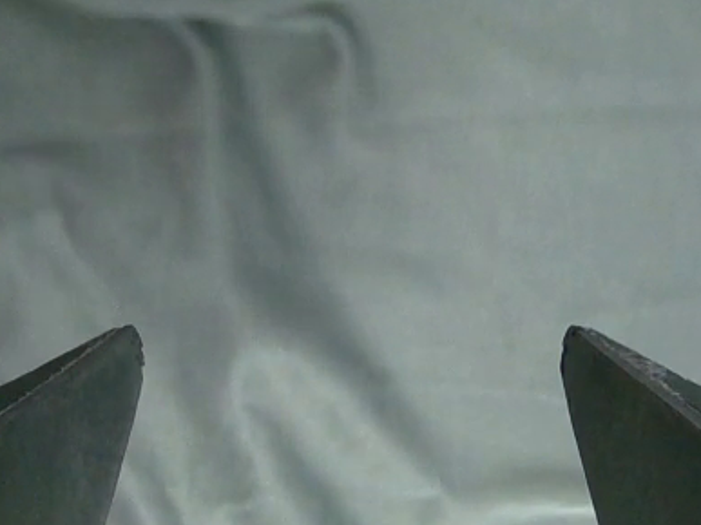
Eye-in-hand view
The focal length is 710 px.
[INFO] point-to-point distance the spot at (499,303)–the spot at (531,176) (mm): 45
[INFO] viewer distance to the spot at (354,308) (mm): 227
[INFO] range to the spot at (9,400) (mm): 102
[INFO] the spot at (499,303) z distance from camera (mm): 238
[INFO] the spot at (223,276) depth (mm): 212
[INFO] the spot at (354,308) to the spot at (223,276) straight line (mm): 43
